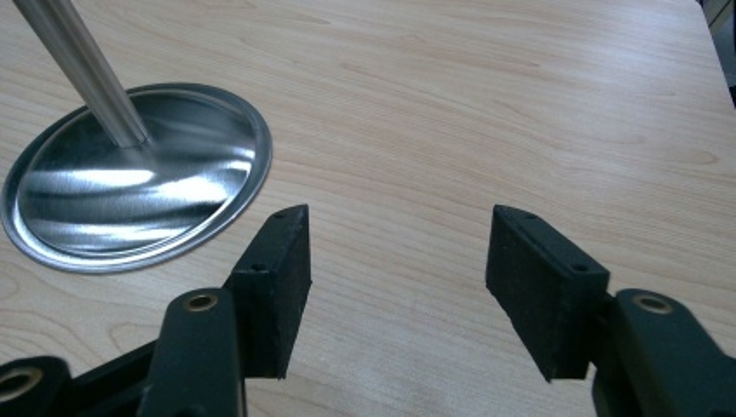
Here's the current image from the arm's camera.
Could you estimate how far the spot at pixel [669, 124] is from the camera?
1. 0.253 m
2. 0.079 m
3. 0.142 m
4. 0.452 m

1.

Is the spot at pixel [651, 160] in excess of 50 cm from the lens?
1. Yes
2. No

2.

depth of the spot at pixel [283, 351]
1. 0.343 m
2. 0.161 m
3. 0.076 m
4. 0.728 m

3.

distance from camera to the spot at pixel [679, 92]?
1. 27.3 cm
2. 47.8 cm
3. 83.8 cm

1.

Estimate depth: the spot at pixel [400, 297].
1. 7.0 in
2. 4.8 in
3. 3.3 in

1.

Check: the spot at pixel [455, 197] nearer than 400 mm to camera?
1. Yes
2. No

1.

